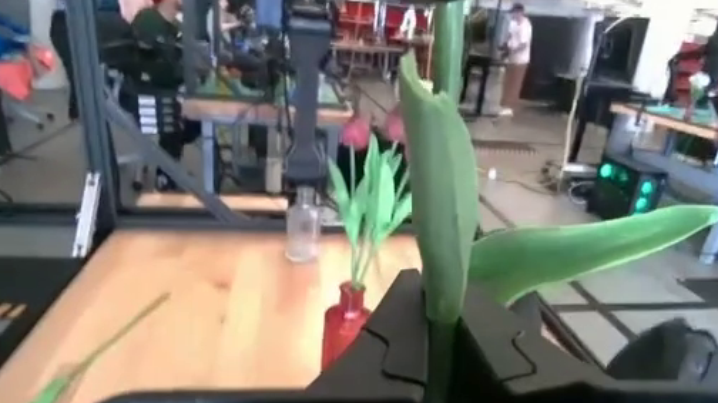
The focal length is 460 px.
I want to know how far the tulip at 442,134 is from the point at 506,258. Answer in a sentence.
The distance from the tulip at 442,134 to the point at 506,258 is 55 mm.
What's the as-the-crow-flies distance from the point at 325,298 to the point at 610,301? Answer in a sentence.
The real-world distance between the point at 325,298 and the point at 610,301 is approximately 2203 mm.
i need the depth for the tulip at 442,134
Answer in a sentence.
The distance from the camera to the tulip at 442,134 is 87 mm.
What's the distance to the point at 325,298 from the camera position? Answer in a sentence.
The point at 325,298 is at a depth of 723 mm.
Is the point at 193,326 at less than 1000 mm from the camera? Write 1 for yes and 0 for no.
1
Let me know whether the point at 516,341 is farther from the camera than 100 mm. Write 1 for yes and 0 for no.
0
From this vantage point, how far off is the point at 683,269? Answer in a sentence.
The point at 683,269 lies at roughly 2791 mm from the camera.
how far away is the point at 683,269 from the point at 586,333
Answer in a sentence.
The vector from the point at 586,333 to the point at 683,269 has a length of 1224 mm.
